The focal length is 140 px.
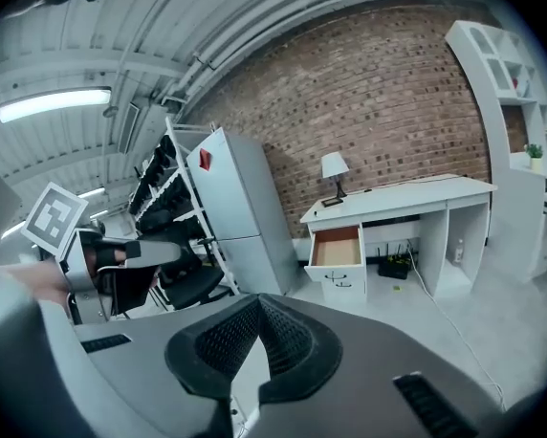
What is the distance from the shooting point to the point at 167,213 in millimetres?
1236

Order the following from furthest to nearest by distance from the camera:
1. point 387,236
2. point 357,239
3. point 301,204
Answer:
point 301,204, point 387,236, point 357,239

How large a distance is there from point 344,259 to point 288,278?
0.697 m

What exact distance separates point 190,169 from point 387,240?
186.7cm

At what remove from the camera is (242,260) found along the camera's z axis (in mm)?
1246

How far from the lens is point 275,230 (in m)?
1.304

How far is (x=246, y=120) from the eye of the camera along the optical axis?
1.402 meters

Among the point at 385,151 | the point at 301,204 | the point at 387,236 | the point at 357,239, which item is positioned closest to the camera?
the point at 357,239

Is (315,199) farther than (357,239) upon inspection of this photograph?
Yes

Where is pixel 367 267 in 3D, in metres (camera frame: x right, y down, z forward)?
(0.938, 0.472, 1.273)

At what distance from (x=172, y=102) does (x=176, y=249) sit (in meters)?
2.373

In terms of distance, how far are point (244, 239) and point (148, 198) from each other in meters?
2.151

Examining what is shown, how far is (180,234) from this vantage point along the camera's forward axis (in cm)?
131.9

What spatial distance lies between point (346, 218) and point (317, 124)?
902 mm

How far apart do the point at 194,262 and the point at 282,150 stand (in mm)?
1456

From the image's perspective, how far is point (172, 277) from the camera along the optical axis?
3.821 feet

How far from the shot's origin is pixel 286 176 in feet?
4.718

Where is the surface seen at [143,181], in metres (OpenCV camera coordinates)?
(-1.867, -0.563, 1.618)

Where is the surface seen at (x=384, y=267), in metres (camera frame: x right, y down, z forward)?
(1.030, 0.436, 1.130)

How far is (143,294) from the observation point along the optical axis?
0.439ft

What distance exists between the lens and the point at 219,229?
1.235 m

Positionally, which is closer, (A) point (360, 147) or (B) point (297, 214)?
(A) point (360, 147)

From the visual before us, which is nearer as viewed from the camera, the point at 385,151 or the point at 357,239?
the point at 357,239
